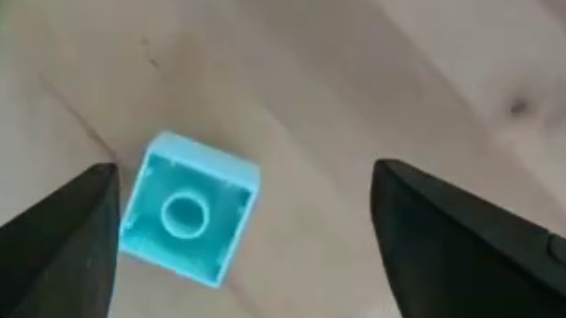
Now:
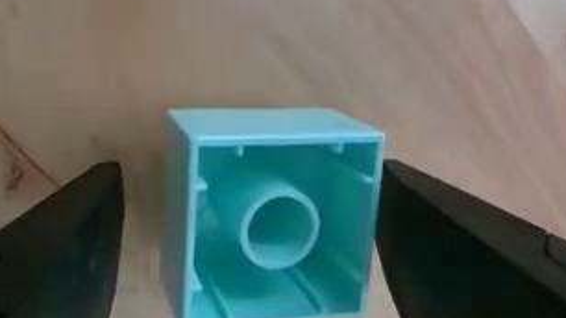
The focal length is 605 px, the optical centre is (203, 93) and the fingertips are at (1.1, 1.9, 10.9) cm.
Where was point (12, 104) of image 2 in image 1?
[113, 135]
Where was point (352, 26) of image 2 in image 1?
[320, 94]
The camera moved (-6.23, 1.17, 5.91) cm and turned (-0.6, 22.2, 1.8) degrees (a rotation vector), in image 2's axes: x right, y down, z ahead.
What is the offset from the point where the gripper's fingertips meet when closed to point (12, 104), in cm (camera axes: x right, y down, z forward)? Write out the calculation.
In image 1: (113, 135)
Lens distortion: small
With the camera's turn undone = (113, 135) rotated by (0.6, -22.2, -1.8) degrees = (-154, 142)
Disparity in x = -154 - 12 = -166 px
Pixels from centre = -154 - 203 = -357 px
Depth = (focal length · move right - pixels from centre · move ahead) / disparity = (605 · (-6.23) - (-357) · 5.91) / (-166) = (-3769.15 - (-2109.87)) / (-166) = -1659.28 / (-166) = 10.0 cm
Right of the camera = (x - centre x) · depth / focal length = (12 - 203) · 10.0 / 605 = -3.2 cm
Down from the camera = (y - centre y) · depth / focal length = (104 - 93) · 10.0 / 605 = 0.2 cm
Offset = (right, down, depth) - fingertips = (-3.2, 0.2, 10.0) - (1.1, 1.9, 10.9) = (-4.3, -1.7, -0.9) cm
Between the fingers? no
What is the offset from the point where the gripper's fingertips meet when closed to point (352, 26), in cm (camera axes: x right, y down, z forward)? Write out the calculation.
In image 1: (320, 94)
Lens distortion: small
With the camera's turn undone = (320, 94) rotated by (0.6, -22.2, -1.8) degrees = (83, 88)
Disparity in x = 83 - 352 = -269 px
Pixels from centre = 83 - 203 = -120 px
Depth = (focal length · move right - pixels from centre · move ahead) / disparity = (605 · (-6.23) - (-120) · 5.91) / (-269) = (-3769.15 - (-709.2)) / (-269) = -3059.95 / (-269) = 11.4 cm
Right of the camera = (x - centre x) · depth / focal length = (352 - 203) · 11.4 / 605 = 2.8 cm
Down from the camera = (y - centre y) · depth / focal length = (26 - 93) · 11.4 / 605 = -1.3 cm
Offset = (right, down, depth) - fingertips = (2.8, -1.3, 11.4) - (1.1, 1.9, 10.9) = (1.7, -3.2, 0.5) cm
Between the fingers? no
